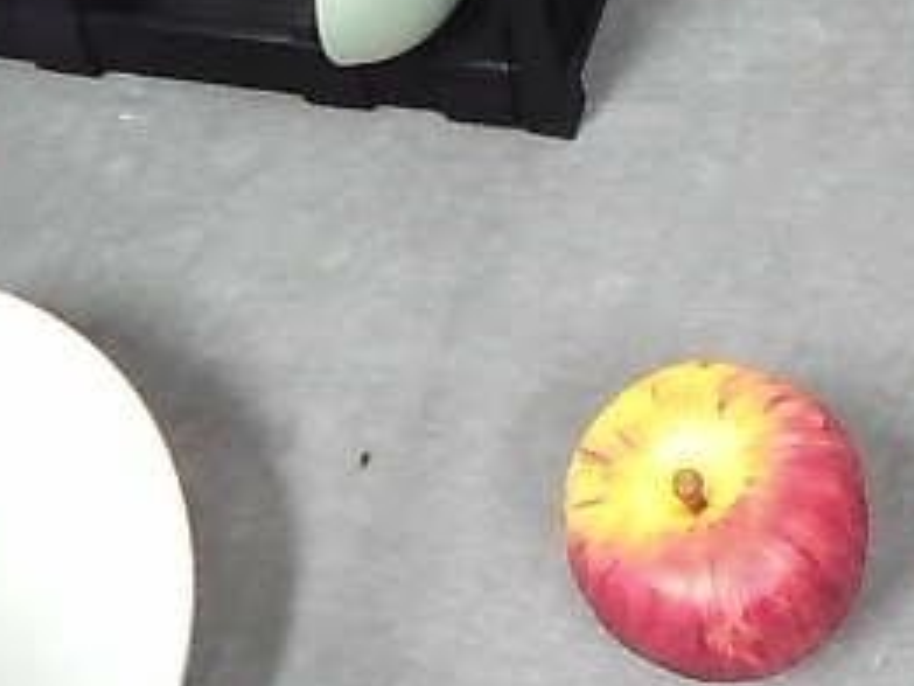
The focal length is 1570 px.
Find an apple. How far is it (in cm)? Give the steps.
Location: (719, 519)
Edge pixels: (716, 362), (716, 680)
Size in pixels = 680 - 362 = 318 px
True size ≈ 7.2 cm
Depth = focal length × true size / size in pixels = 1570 × 7.2 / 318 = 35.5 cm
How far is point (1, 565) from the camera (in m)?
0.452
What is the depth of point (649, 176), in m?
0.460
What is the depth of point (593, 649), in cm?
40.4
